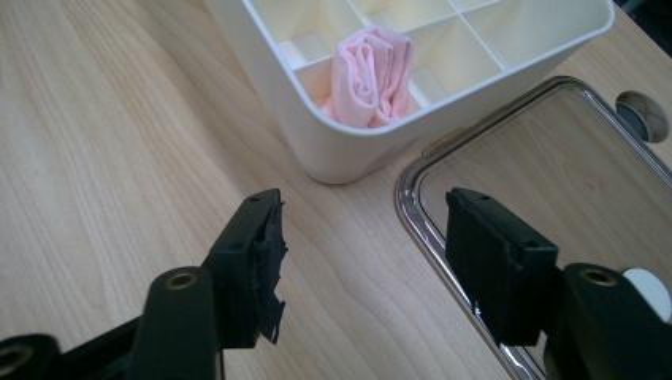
Depth estimate for the rolled pink cloth seen at column 373, row 75, please.
a) 8.9 cm
b) 2.4 cm
c) 17.1 cm
d) 4.7 cm
c
Quick one: depth of point column 344, row 260?
a) 41.4 cm
b) 87.0 cm
c) 9.4 cm
d) 19.7 cm
d
Distance of point column 376, row 222 relative to the rolled pink cloth seen at column 373, row 75?
a) 2.0 cm
b) 17.8 cm
c) 4.1 cm
d) 8.5 cm
d
What is the depth value of point column 119, row 319?
a) 31.7 cm
b) 16.7 cm
b
